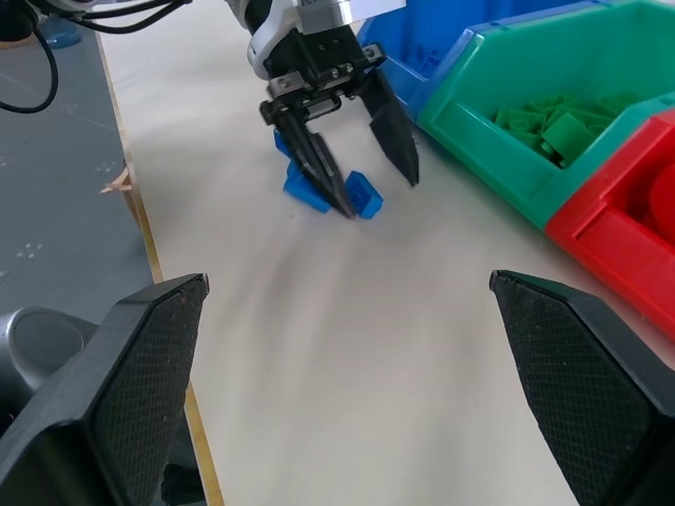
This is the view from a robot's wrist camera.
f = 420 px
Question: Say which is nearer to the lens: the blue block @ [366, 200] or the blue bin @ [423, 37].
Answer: The blue block.

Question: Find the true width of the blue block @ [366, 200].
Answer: About 0.015 m across.

